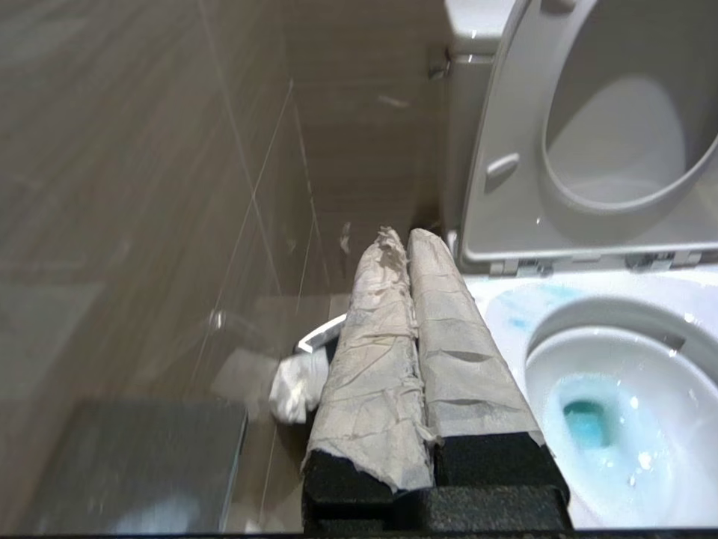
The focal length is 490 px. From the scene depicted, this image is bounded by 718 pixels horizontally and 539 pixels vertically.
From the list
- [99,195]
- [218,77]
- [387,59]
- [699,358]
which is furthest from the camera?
[387,59]

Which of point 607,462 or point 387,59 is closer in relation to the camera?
point 607,462

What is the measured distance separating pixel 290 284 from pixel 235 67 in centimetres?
39.7

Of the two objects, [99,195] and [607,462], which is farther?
[607,462]

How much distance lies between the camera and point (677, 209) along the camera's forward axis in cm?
65.8

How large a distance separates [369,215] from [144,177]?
0.777 metres

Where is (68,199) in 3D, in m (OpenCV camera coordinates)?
(-0.172, -0.041, 0.285)

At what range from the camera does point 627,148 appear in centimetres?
66.0

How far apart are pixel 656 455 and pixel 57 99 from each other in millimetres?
798

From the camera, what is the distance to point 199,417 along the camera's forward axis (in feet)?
1.566

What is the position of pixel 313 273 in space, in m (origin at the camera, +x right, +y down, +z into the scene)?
(-0.102, 0.010, 1.110)

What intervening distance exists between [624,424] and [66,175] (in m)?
0.781

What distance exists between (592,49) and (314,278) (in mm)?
714

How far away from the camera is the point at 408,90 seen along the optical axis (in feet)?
2.983

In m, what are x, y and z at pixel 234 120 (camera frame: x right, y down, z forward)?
(-0.149, -0.179, 0.583)

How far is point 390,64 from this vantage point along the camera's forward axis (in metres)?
0.876

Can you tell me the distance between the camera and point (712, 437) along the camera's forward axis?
0.626 m

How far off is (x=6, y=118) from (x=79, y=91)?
0.067 m

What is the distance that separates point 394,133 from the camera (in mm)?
974

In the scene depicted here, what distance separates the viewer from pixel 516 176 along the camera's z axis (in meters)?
0.634

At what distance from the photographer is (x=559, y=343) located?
72.9 centimetres

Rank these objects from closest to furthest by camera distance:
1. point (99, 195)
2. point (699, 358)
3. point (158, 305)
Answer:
point (99, 195), point (158, 305), point (699, 358)

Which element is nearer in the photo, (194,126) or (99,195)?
(99,195)
